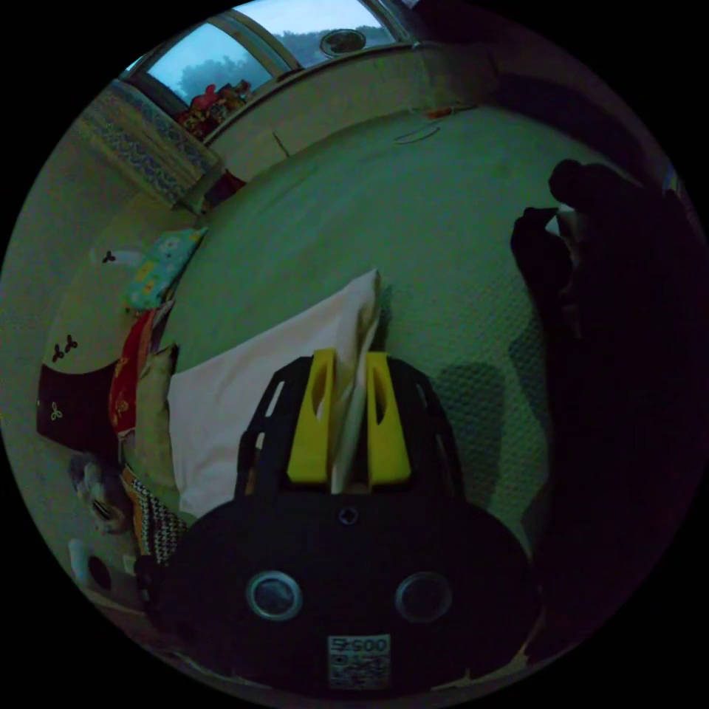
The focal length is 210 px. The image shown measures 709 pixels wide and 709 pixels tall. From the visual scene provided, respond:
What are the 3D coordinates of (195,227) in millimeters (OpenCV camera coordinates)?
(-1638, -1369, 1490)

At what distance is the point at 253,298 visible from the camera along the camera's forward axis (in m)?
0.469

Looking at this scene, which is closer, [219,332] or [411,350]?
[411,350]

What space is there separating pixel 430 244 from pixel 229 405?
0.483 m

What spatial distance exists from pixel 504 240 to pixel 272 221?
2.303 feet

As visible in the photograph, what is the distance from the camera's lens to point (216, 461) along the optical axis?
1.177 feet

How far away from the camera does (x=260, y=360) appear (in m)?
0.370

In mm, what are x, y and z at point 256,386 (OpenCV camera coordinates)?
(-181, 46, 357)

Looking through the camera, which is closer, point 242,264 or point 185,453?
point 185,453

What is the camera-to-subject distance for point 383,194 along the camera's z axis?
0.402 meters

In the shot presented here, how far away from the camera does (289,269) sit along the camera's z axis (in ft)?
1.452

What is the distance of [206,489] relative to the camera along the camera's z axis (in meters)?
0.354

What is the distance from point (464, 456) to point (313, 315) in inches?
11.56

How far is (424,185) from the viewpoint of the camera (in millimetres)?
360

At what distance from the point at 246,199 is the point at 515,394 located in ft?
5.325

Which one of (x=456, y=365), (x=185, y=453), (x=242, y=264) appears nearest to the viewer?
(x=456, y=365)

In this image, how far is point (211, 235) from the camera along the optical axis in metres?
1.041

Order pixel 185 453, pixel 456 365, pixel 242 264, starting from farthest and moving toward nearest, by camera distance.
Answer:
pixel 242 264
pixel 185 453
pixel 456 365

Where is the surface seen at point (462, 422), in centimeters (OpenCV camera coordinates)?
(12.0, 6.9, 21.2)

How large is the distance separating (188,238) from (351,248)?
1.592 metres

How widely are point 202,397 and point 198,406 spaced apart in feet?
0.103

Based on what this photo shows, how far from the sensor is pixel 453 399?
22.3 centimetres

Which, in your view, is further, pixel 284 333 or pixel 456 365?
pixel 284 333
